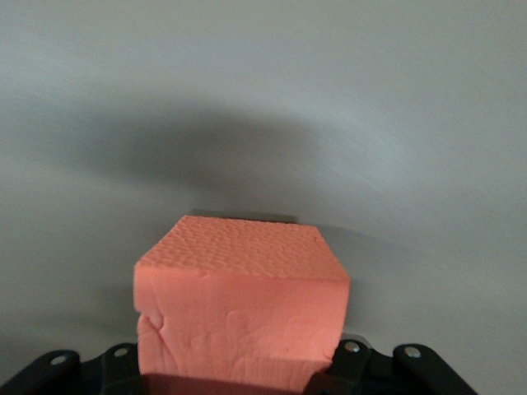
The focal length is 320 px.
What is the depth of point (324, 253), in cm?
11.2
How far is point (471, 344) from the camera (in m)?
0.170
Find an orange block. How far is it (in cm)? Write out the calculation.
Position in the image: (240, 299)
Edge pixels: (135, 305), (346, 305)
Size in pixels = 346 − 135 = 211 px
True size ≈ 5.9 cm
Depth = focal length × true size / size in pixels = 320 × 5.9 / 211 = 8.9 cm
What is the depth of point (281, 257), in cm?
10.3
